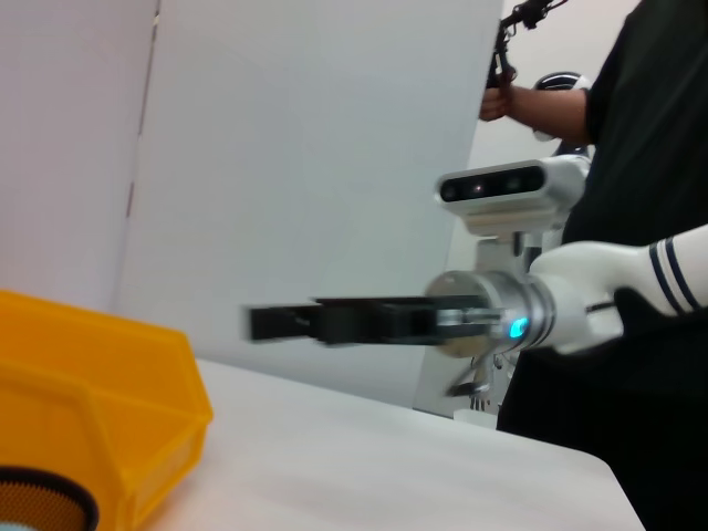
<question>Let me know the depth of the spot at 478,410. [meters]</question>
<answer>2.402 m or so.</answer>
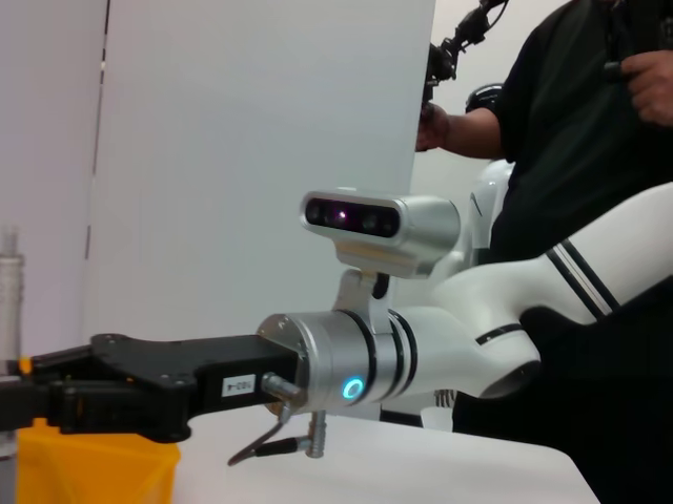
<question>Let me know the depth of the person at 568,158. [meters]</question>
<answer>0.936 m or so.</answer>
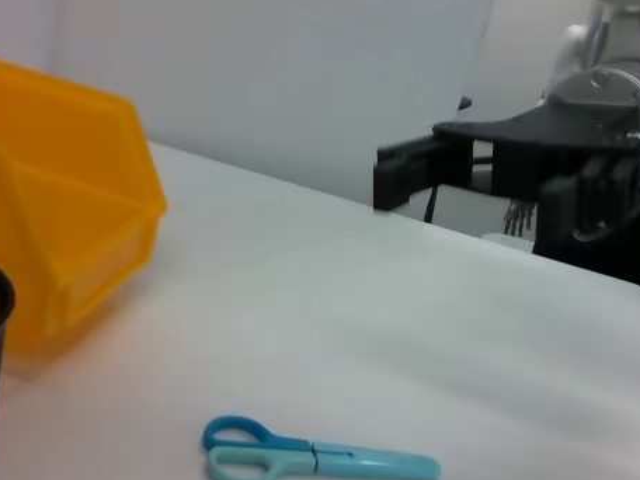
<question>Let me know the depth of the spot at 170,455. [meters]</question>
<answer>0.413 m or so.</answer>
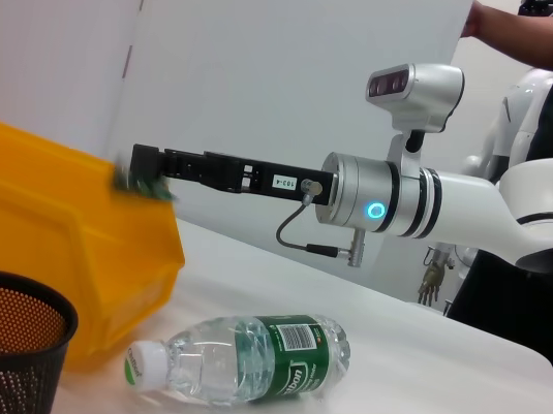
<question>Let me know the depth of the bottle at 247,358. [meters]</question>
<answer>0.440 m or so.</answer>
